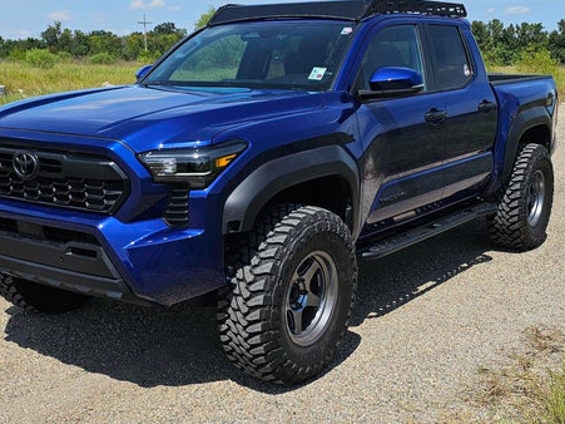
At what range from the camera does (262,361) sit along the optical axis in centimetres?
363

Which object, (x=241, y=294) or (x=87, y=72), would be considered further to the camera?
(x=87, y=72)

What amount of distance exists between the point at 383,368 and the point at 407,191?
51.7 inches

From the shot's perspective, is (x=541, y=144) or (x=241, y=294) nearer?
(x=241, y=294)

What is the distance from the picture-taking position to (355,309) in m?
5.07

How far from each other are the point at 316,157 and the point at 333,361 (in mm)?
1176

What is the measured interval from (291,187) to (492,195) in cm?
287

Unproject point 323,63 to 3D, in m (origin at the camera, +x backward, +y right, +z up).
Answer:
(-4.50, 0.25, 0.91)

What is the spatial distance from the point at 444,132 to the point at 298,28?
4.15 feet

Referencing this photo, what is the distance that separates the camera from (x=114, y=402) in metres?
3.67

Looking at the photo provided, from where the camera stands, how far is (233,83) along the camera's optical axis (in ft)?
15.2

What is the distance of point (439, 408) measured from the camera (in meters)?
3.61

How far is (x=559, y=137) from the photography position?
1445cm

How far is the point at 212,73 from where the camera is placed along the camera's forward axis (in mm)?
4885

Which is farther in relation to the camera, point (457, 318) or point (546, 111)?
point (546, 111)

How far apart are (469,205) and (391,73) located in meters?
2.05

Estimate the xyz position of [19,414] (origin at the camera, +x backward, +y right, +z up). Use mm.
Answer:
(-3520, -1265, -971)

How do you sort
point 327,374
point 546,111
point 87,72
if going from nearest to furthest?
point 327,374, point 546,111, point 87,72

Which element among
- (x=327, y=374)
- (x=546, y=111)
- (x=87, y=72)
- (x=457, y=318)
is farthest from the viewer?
(x=87, y=72)

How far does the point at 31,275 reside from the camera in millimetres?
3646

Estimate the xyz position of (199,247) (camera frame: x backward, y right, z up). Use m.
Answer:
(-3.41, -0.38, -0.16)

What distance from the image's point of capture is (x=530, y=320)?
15.8 ft

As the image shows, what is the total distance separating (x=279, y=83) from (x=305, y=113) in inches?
25.5
